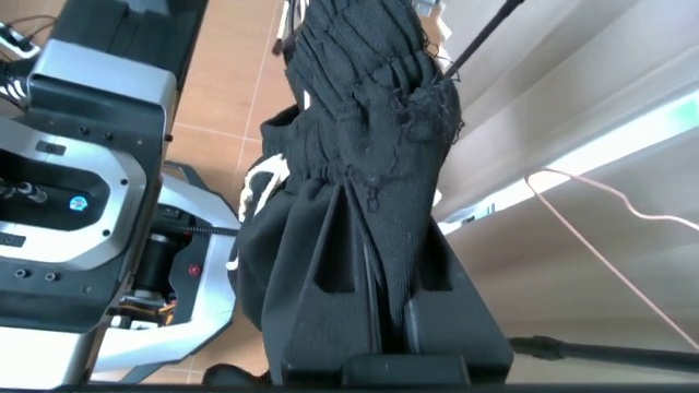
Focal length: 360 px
please estimate depth for pixel (253, 123)
54.9 inches.
checking depth order, pixel (593, 94) or pixel (36, 189) nearer the camera?
Pixel (36, 189).
Which one is more distant from the lens: pixel (50, 341) or pixel (263, 84)?
Pixel (263, 84).
How far from the camera would you say pixel (45, 317) is?
14.1 inches.
What's the camera depth reading for pixel (32, 149)?
15.1 inches.
